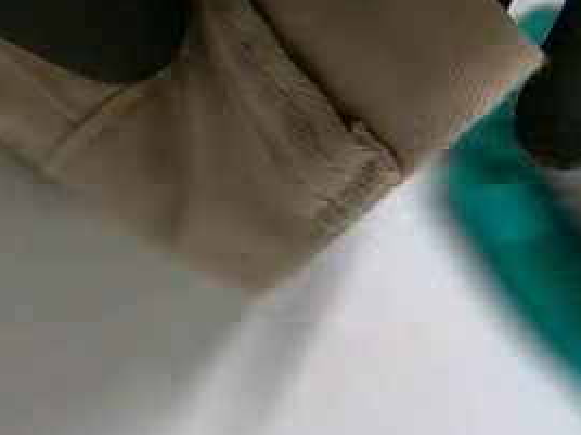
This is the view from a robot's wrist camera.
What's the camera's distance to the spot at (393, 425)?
Approximately 22.4 cm.

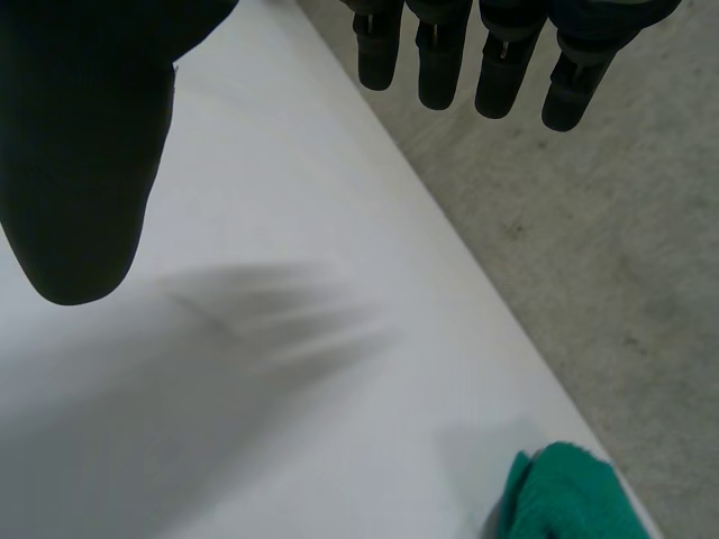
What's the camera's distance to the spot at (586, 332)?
Approximately 58.8 cm.

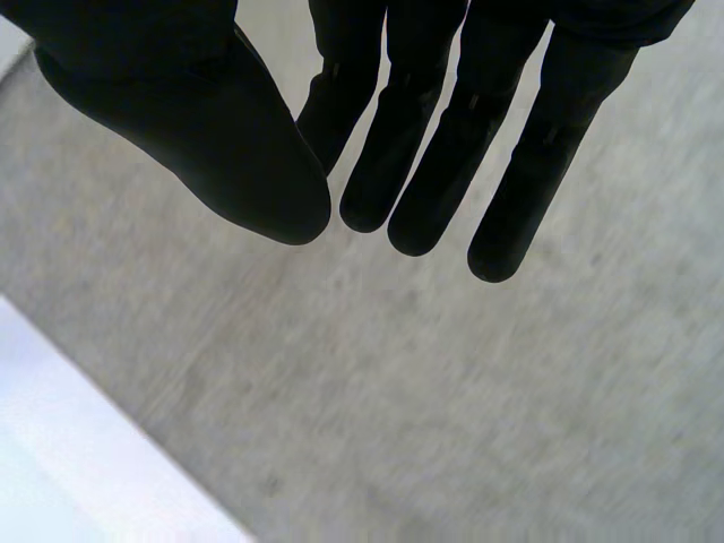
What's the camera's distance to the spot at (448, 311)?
Approximately 61.9 cm.

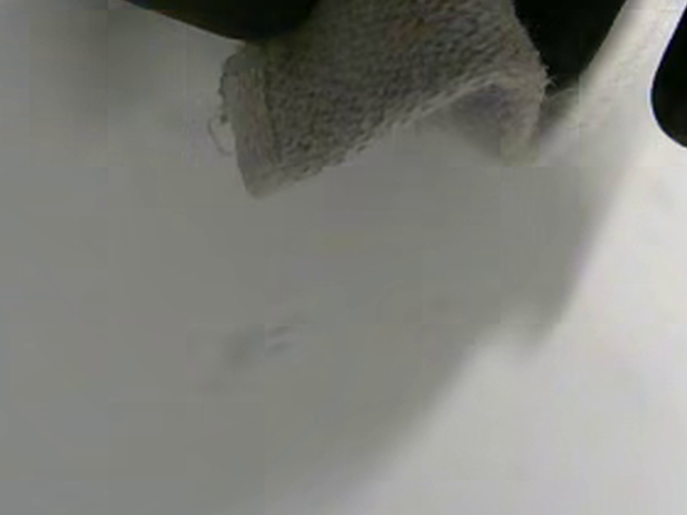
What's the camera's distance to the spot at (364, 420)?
Approximately 13.6 cm.

